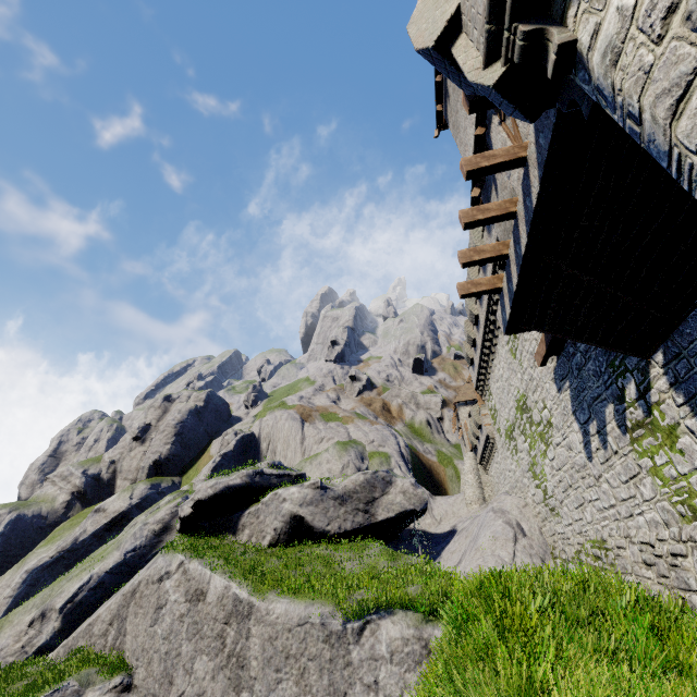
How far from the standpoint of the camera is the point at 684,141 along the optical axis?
99.0 inches

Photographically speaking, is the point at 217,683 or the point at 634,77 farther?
the point at 217,683

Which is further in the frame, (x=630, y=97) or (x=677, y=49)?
(x=630, y=97)

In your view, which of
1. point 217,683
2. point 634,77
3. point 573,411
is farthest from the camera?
point 217,683

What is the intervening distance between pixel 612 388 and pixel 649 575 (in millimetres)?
5252

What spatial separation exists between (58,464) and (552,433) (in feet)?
320

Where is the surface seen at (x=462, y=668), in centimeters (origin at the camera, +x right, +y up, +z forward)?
(188, -527, 575)

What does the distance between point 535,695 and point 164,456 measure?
219 ft

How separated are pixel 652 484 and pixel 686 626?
11.2 feet

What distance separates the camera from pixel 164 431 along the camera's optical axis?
62344mm

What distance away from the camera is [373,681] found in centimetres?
1326

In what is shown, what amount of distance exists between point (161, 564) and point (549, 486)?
2329cm

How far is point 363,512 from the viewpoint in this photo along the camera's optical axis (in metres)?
27.2

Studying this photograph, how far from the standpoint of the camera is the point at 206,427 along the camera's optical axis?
229 ft

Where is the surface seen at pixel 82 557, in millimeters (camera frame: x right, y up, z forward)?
(-34478, -27004, 45125)

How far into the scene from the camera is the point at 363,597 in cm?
1605

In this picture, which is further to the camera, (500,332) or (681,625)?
(500,332)

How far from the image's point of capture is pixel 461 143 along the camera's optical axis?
1697cm

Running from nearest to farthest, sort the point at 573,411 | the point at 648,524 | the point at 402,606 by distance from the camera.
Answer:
the point at 648,524, the point at 573,411, the point at 402,606

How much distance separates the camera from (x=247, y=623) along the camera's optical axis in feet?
56.2

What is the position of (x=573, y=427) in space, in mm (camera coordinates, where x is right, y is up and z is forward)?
(8858, -3110, 13727)

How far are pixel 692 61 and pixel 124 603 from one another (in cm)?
3225

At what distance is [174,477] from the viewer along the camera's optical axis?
5906cm
